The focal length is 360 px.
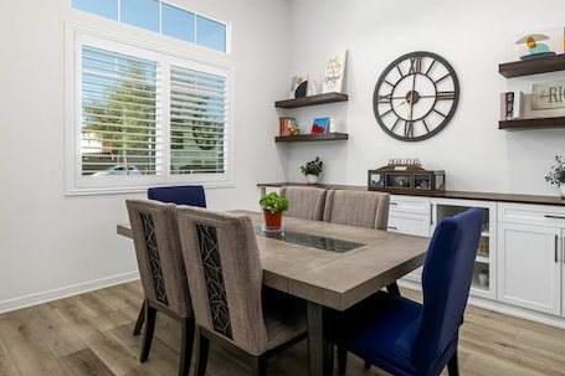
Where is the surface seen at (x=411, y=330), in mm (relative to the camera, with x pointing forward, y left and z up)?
(1546, -552, -605)

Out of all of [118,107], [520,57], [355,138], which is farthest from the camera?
[355,138]

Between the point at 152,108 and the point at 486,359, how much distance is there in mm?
3519

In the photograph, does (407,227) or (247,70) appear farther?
(247,70)

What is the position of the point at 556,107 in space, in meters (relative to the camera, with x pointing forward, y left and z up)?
(2.85, -2.28, 0.67)

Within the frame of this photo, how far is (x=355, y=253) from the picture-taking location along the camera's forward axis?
5.89ft

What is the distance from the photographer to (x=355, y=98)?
4238mm

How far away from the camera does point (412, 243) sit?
197 cm

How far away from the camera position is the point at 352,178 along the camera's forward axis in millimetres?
4339

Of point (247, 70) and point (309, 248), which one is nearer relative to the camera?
point (309, 248)

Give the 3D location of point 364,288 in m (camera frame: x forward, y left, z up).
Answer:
(1.40, -0.32, -0.39)

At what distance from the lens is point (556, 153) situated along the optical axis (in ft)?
9.43

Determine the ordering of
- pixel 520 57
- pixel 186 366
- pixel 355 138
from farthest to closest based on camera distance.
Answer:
pixel 355 138
pixel 520 57
pixel 186 366

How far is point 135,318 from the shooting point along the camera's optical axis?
2821 millimetres

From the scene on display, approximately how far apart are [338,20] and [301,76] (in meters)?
0.87

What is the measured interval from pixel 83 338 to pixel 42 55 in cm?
224

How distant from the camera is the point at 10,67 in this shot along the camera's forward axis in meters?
2.82

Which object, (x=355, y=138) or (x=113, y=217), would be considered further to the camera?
(x=355, y=138)

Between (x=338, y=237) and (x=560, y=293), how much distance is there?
1.77 metres

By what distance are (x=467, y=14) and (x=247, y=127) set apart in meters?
2.72

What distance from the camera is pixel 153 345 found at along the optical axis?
2417 mm

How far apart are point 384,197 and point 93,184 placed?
8.45ft

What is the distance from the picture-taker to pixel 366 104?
413cm
